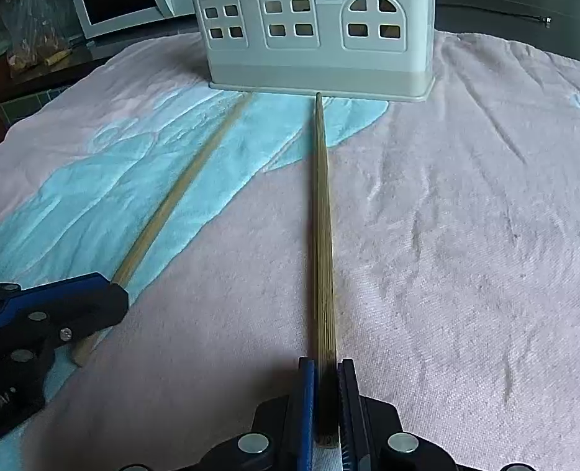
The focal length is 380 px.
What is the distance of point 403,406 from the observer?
0.112 m

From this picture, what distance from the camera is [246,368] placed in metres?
0.133

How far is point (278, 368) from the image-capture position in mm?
131

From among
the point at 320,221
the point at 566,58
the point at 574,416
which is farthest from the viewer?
the point at 566,58

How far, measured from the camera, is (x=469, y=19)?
0.509 m

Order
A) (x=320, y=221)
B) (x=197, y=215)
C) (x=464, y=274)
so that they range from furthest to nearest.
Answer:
1. (x=197, y=215)
2. (x=320, y=221)
3. (x=464, y=274)

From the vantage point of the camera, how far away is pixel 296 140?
0.771ft

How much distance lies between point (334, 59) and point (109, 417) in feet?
0.847

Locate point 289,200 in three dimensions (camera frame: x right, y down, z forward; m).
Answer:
(0.000, -0.018, 0.194)

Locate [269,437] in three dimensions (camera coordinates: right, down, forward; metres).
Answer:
(-0.005, 0.045, 0.077)

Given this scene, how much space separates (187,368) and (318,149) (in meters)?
0.141

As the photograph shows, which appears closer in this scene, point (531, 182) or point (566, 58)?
point (531, 182)

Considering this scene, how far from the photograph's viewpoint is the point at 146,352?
144 mm

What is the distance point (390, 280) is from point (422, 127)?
0.418 feet

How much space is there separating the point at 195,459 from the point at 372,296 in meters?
0.090

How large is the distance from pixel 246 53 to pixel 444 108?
159mm

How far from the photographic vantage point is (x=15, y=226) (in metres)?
0.232

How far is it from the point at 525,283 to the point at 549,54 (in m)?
0.364

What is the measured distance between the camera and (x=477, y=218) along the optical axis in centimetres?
16.5

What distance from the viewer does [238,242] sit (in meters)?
0.178

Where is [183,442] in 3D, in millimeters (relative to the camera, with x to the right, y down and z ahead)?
(-39, 71, 115)

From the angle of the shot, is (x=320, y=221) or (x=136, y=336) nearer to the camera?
(x=136, y=336)

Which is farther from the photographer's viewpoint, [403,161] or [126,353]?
[403,161]
